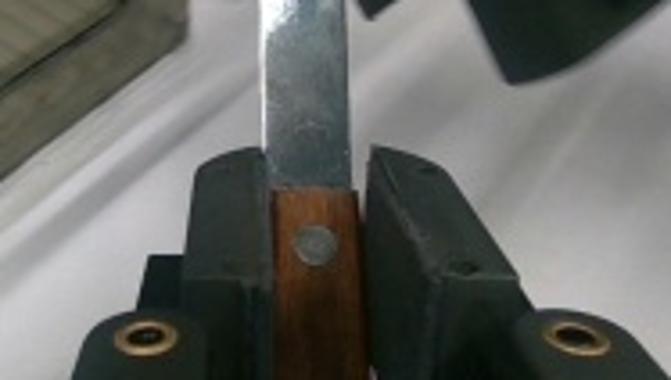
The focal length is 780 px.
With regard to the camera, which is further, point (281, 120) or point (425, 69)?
point (425, 69)

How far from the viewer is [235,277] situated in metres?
0.075

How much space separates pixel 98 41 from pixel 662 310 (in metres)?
0.176

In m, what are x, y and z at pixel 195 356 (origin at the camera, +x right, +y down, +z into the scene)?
(-0.012, 0.014, 0.067)

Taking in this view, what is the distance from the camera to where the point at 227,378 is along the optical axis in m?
0.078

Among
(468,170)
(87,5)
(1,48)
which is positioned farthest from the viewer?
(468,170)

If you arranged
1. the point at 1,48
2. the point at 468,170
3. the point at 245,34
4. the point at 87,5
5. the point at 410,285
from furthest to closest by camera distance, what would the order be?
the point at 245,34, the point at 468,170, the point at 87,5, the point at 1,48, the point at 410,285

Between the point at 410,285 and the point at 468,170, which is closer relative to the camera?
the point at 410,285

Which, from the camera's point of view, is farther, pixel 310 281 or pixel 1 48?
pixel 1 48

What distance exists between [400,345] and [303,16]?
51mm

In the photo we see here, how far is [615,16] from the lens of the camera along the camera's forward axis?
127 millimetres

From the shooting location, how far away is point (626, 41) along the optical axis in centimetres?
30.1

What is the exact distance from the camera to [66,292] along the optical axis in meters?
0.200

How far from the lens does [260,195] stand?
0.091 metres

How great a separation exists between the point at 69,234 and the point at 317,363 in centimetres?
14.1

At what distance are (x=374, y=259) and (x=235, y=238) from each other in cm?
1.9

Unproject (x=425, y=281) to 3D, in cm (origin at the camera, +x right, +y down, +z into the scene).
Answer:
(0.8, 0.9, 7.7)

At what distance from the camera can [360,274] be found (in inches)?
3.72

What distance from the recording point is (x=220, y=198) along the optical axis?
0.091m

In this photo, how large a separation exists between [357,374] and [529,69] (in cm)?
6.3

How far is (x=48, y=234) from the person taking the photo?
0.209 meters

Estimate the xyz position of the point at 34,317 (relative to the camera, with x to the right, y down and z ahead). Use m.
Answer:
(-0.078, 0.033, 0.194)

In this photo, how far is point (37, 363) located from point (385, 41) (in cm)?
16.4
